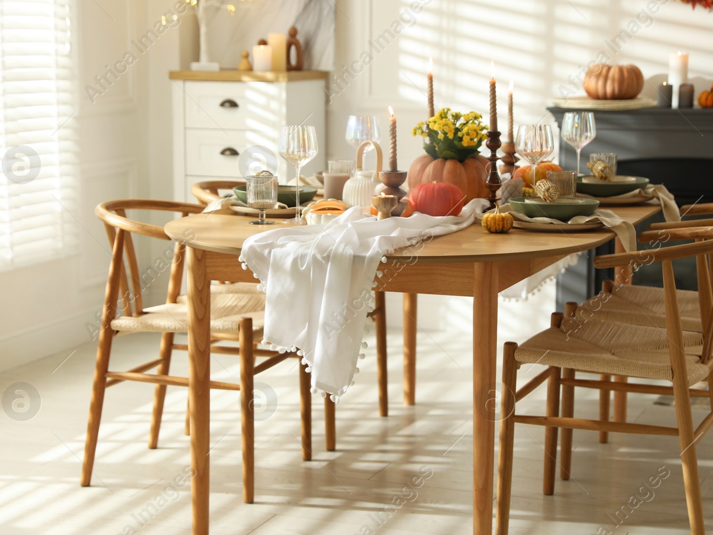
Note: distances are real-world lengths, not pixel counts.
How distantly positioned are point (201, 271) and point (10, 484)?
1.06m

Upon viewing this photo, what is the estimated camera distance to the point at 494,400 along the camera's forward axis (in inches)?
89.1

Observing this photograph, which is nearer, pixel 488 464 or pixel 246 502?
pixel 488 464

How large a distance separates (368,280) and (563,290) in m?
2.46

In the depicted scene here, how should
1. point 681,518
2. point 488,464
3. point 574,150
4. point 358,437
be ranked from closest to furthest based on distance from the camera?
point 488,464 → point 681,518 → point 358,437 → point 574,150

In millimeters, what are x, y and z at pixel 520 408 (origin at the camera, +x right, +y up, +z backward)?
(600, -515, -3599)

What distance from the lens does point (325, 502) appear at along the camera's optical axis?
2.82m

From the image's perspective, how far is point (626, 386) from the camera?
8.70 ft

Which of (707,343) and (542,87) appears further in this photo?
(542,87)

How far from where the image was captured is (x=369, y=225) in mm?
2330

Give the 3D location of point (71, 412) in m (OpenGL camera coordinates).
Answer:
(-1.04, -0.53, -3.62)

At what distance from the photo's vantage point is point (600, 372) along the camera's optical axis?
2.43m

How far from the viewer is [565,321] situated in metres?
2.77

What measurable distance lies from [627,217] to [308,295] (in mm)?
1035

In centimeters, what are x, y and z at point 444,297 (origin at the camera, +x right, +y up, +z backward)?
(44, -15, -499)

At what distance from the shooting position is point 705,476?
9.84 feet

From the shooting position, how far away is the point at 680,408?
2368 millimetres

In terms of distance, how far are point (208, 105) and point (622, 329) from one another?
2622 millimetres

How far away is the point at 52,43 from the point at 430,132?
228 centimetres

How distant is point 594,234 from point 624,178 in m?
0.85

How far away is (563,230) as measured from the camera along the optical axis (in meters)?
2.49

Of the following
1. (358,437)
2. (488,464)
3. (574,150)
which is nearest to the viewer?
(488,464)

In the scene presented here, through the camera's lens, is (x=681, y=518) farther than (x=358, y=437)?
No
